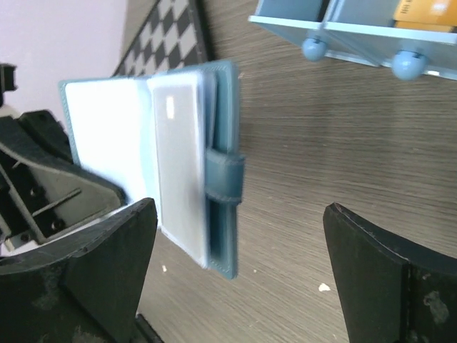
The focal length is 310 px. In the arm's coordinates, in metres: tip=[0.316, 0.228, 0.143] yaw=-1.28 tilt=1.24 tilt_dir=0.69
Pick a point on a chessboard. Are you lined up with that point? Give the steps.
Chessboard: pixel (171, 43)
Where the gripper would land, going straight down: (369, 214)
Gap right in the image ≈ -0.264 m
Gap up in the image ≈ 0.254 m
Image right, in the arm's axes = (cos(yaw), sin(yaw)) = (cos(-1.28), sin(-1.28)) = (0.287, -0.958)
Image up, in the arm's axes = (-sin(yaw), cos(yaw)) = (0.958, 0.287)
Move = gap right * image right + gap up * image up = -0.264 * (0.287, -0.958) + 0.254 * (0.958, 0.287) = (0.168, 0.326) m
Goal = tip + move = (0.316, 0.228) + (0.168, 0.326) = (0.484, 0.554) m
Distance to move = sqrt(0.168^2 + 0.326^2) = 0.367 m
Lined up (within 0.02 m)? 0.367 >= 0.02, so no
